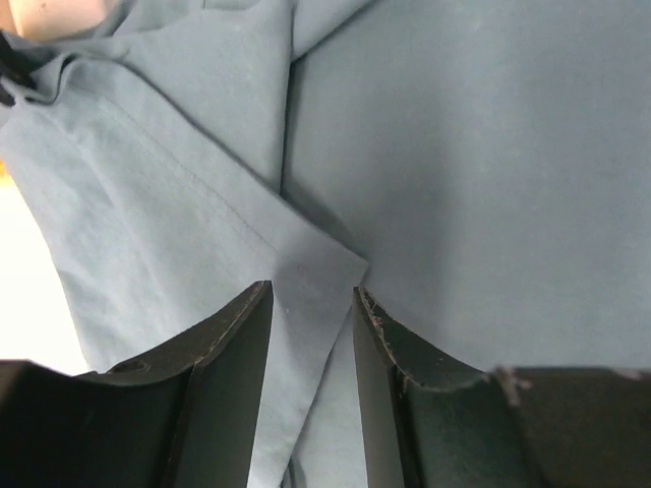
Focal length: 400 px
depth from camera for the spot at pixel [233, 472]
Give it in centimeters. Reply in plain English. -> The z-distance from the camera to the spot at pixel [233, 472] is 9.6 cm.
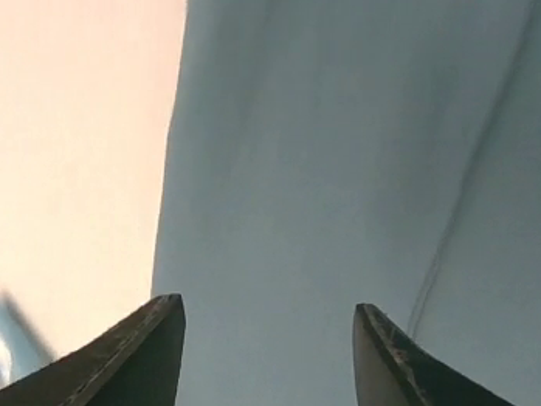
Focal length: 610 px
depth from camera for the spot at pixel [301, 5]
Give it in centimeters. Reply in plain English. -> The z-distance from the camera to the spot at pixel [301, 5] is 25.7 cm.
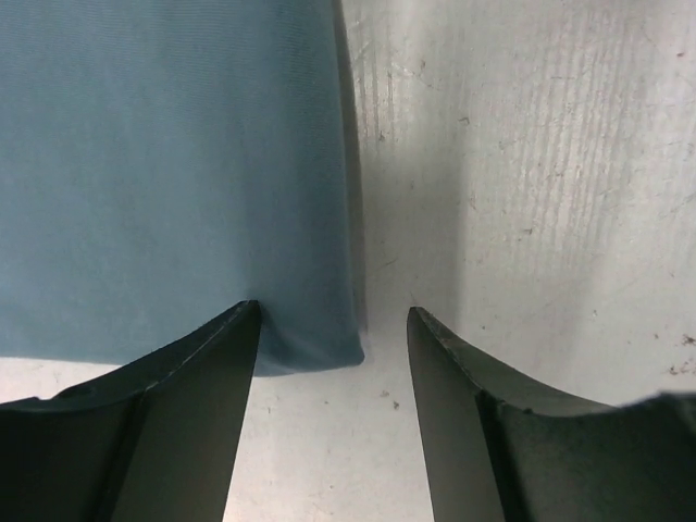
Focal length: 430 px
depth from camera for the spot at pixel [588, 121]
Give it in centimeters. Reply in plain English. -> The z-distance from the camera to the spot at pixel [588, 121] is 11.7 cm.
